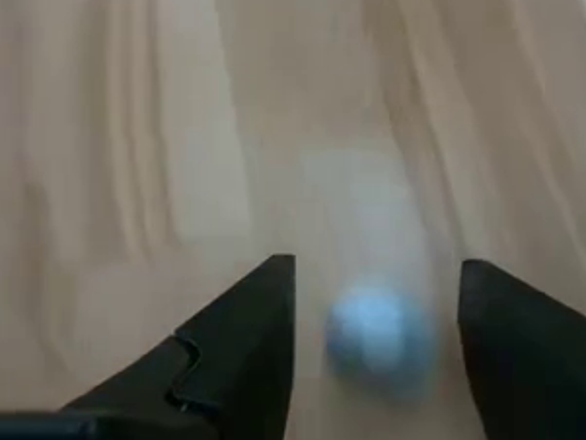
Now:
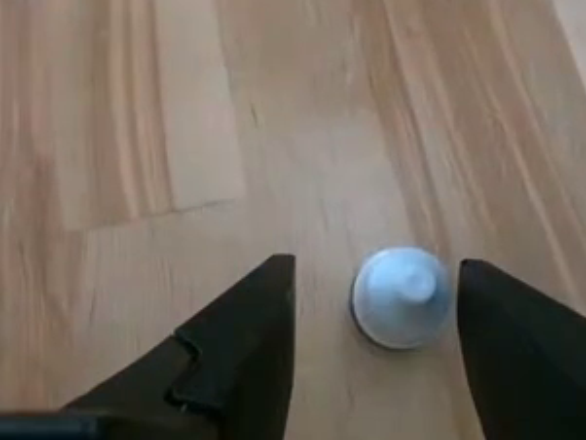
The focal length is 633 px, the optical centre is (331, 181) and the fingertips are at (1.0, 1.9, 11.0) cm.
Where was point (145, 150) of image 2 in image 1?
[144, 179]
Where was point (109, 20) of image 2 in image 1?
[108, 42]
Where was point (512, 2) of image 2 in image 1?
[543, 12]
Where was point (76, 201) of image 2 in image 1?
[72, 232]
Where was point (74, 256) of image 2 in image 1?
[68, 291]
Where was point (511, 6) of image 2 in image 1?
[541, 17]
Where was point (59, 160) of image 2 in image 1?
[53, 191]
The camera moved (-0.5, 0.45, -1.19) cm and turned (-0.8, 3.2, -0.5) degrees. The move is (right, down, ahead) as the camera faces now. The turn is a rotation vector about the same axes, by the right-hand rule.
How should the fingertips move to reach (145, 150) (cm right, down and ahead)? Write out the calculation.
Same point in image 1: (144, 179)
Lens distortion: small
Without the rotation = (144, 179) rotated by (0.8, -3.2, 0.5) degrees = (105, 168)
Parallax in x = 105 - 145 = -40 px
Pixels from centre = 105 - 331 = -226 px
Depth = (focal length * move right - pixels from centre * move ahead) / parallax = (633 * (-0.5) - (-226) * (-1.19)) / (-40) = (-316.5 - 268.94) / (-40) = -585.44 / (-40) = 14.6 cm
Right of the camera = (x - centre x) * depth / focal length = (145 - 331) * 14.6 / 633 = -4.3 cm
Down from the camera = (y - centre y) * depth / focal length = (150 - 181) * 14.6 / 633 = -0.7 cm
Offset = (right, down, depth) - fingertips = (-4.3, -0.7, 14.6) - (1.0, 1.9, 11.0) = (-5.3, -2.6, 3.6) cm
Between the fingers? no
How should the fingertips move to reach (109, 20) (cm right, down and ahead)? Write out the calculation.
Same point in image 1: (108, 42)
Lens distortion: small
Without the rotation = (108, 42) rotated by (0.8, -3.2, 0.5) degrees = (68, 27)
Parallax in x = 68 - 109 = -41 px
Pixels from centre = 68 - 331 = -263 px
Depth = (focal length * move right - pixels from centre * move ahead) / parallax = (633 * (-0.5) - (-263) * (-1.19)) / (-41) = (-316.5 - 312.97) / (-41) = -629.47 / (-41) = 15.4 cm
Right of the camera = (x - centre x) * depth / focal length = (109 - 331) * 15.4 / 633 = -5.4 cm
Down from the camera = (y - centre y) * depth / focal length = (20 - 181) * 15.4 / 633 = -3.9 cm
Offset = (right, down, depth) - fingertips = (-5.4, -3.9, 15.4) - (1.0, 1.9, 11.0) = (-6.4, -5.8, 4.4) cm
Between the fingers? no
